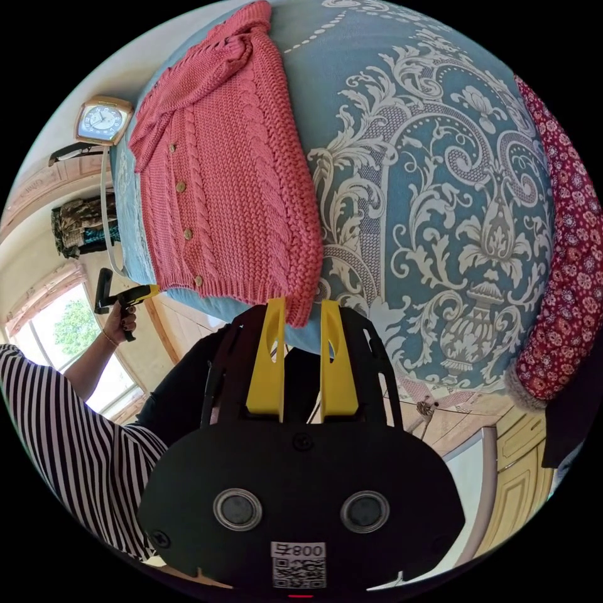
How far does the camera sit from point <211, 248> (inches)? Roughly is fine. 9 inches
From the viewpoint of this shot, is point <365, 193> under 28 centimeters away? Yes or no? yes
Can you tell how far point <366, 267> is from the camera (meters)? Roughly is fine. 0.15 meters
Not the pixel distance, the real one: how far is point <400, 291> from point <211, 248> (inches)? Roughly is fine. 10 inches
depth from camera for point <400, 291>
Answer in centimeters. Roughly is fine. 15 centimeters
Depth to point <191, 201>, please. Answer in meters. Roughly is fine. 0.21 meters
